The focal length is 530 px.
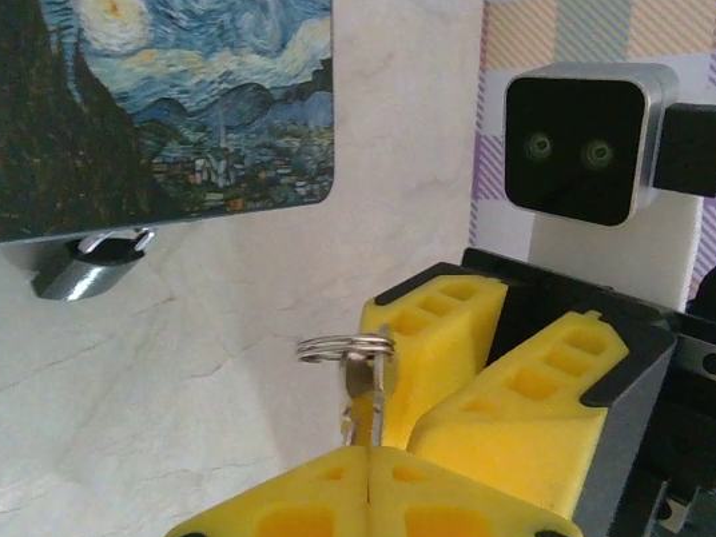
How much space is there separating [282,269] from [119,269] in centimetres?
14.3

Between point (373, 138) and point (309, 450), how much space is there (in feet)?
0.823

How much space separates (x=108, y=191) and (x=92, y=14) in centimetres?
4.6

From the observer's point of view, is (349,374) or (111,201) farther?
(111,201)

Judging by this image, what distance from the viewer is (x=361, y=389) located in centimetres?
11.5

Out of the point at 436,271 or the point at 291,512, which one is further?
the point at 436,271

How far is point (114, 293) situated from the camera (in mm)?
234

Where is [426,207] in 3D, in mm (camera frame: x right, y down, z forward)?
(72, -63, 546)

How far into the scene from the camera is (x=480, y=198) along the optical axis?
2.448ft

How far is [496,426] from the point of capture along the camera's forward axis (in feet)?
0.329

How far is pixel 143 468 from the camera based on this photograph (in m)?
0.256

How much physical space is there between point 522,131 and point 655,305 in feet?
0.209

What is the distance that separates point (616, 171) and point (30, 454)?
23.5cm

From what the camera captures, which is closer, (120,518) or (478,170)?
(120,518)

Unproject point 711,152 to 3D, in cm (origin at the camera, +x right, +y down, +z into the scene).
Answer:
(9.0, -3.0, 13.2)

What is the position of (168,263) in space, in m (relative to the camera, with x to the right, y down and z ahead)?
(-0.093, -0.002, 0.259)

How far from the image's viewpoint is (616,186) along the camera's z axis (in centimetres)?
14.5

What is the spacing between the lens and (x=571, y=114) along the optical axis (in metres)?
0.147

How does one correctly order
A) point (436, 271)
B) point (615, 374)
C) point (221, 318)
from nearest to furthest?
1. point (615, 374)
2. point (436, 271)
3. point (221, 318)

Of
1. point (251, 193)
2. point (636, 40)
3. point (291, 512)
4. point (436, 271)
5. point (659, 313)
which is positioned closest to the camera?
point (291, 512)

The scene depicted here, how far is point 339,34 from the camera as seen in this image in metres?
0.373

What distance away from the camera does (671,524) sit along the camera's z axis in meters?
0.149

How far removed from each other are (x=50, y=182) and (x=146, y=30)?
5.3 cm
